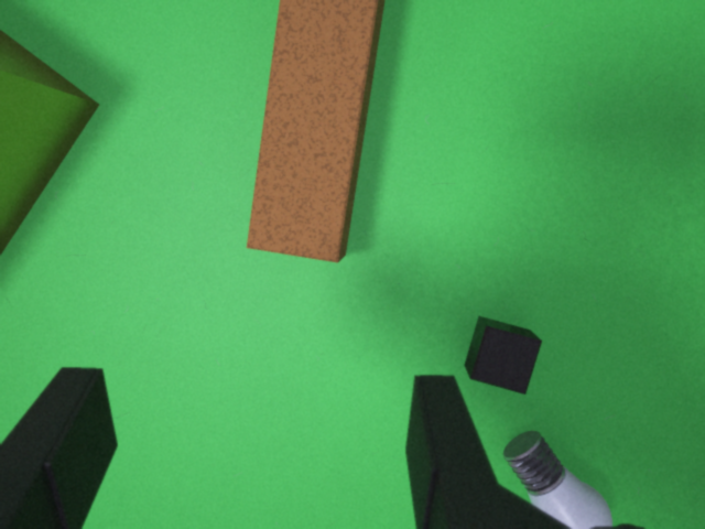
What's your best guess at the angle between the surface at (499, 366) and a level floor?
0 degrees

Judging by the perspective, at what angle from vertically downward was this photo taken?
7 degrees

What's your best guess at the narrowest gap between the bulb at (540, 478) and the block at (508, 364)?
1.8 centimetres

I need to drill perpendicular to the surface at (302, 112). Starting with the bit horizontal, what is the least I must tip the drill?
90 degrees

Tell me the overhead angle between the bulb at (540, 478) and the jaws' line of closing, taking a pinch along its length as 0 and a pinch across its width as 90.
53 degrees

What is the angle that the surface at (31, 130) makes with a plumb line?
0 degrees

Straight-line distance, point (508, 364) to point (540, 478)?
4.4 centimetres

